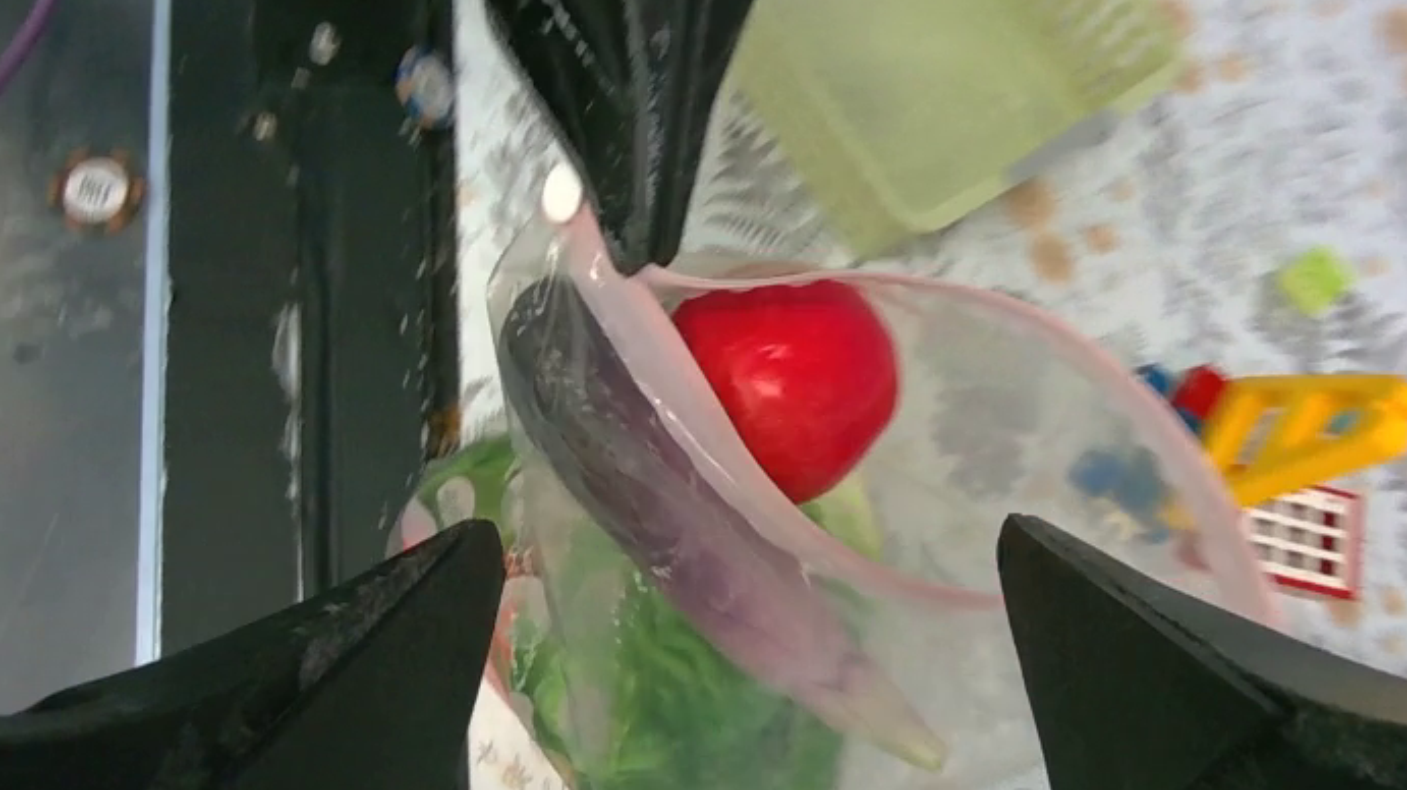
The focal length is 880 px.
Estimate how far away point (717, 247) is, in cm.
49.6
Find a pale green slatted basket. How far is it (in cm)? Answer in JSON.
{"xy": [945, 39], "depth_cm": 55.0}
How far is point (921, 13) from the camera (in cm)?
54.9
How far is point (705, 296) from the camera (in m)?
0.240
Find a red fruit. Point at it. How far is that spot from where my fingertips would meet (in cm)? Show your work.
Where the fingertips would meet: at (748, 534), depth ≈ 14.9 cm
Red fruit: at (791, 343), depth ≈ 23.3 cm
Ahead = object depth − fingertip depth = 23.3 − 14.9 = 8.4 cm
Right of the fingertips ≈ 1.1 cm
Down from the fingertips ≈ -4.0 cm
Total distance = √(ahead² + right² + down²) = √(8.4² + 1.1² + (-4.0)²) = 9.4 cm
